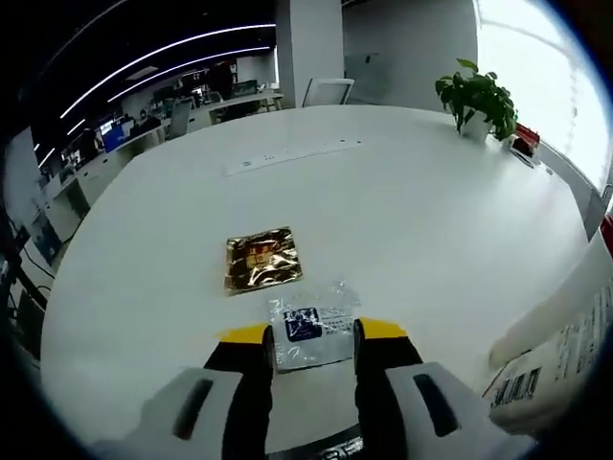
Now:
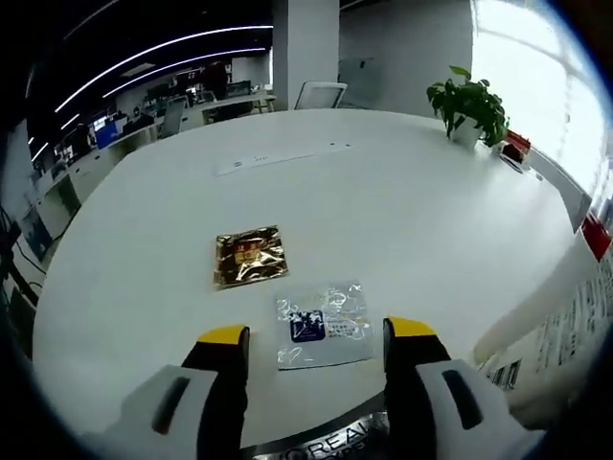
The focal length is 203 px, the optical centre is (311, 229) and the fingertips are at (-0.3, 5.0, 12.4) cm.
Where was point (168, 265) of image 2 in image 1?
[177, 270]
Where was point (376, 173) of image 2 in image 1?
[389, 170]
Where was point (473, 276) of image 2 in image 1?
[486, 275]
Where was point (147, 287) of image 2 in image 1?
[155, 292]
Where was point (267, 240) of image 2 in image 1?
[280, 242]
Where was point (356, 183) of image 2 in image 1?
[369, 181]
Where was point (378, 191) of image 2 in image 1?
[391, 188]
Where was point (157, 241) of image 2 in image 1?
[166, 245]
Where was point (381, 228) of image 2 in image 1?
[395, 227]
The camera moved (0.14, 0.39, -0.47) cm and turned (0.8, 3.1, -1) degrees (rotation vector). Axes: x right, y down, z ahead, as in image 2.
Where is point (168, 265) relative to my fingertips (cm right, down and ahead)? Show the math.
In image 1: (177, 270)
Lens distortion: too large to triangulate
Estimated depth ≈ 16.3 cm
Right of the camera ≈ -14.3 cm
Down from the camera ≈ 3.6 cm
Offset = (right, down, depth) - fingertips = (-14.3, 3.6, 16.3) - (-0.3, 5.0, 12.4) = (-14.0, -1.4, 3.9) cm
Would closing now pinch that exact spot? no
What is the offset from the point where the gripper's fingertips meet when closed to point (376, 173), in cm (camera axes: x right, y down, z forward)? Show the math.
In image 1: (389, 170)
Lens distortion: small
Corrected for the turn = (389, 170) rotated by (-0.8, -3.1, 1) degrees = (377, 175)
Disparity in y = 175 - 173 = 2 px, too small to triangulate
Estimated depth ≈ 30.5 cm
Right of the camera ≈ 10.5 cm
Down from the camera ≈ -8.9 cm
Offset = (right, down, depth) - fingertips = (10.5, -8.9, 30.5) - (-0.3, 5.0, 12.4) = (10.8, -13.9, 18.1) cm
Would closing now pinch that exact spot? no
